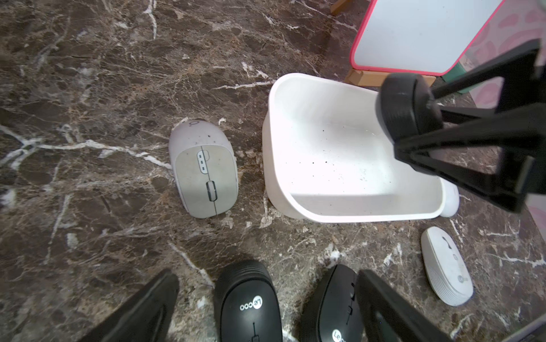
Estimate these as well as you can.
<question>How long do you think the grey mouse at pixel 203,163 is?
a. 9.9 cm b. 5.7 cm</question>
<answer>a. 9.9 cm</answer>
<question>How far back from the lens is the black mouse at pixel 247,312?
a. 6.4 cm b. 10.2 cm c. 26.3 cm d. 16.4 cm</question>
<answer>d. 16.4 cm</answer>
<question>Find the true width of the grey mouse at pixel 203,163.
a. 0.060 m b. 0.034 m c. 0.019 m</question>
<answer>a. 0.060 m</answer>
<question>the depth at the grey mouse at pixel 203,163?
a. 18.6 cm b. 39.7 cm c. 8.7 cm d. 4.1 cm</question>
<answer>a. 18.6 cm</answer>
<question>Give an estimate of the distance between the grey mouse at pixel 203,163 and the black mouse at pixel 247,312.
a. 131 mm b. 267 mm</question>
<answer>a. 131 mm</answer>
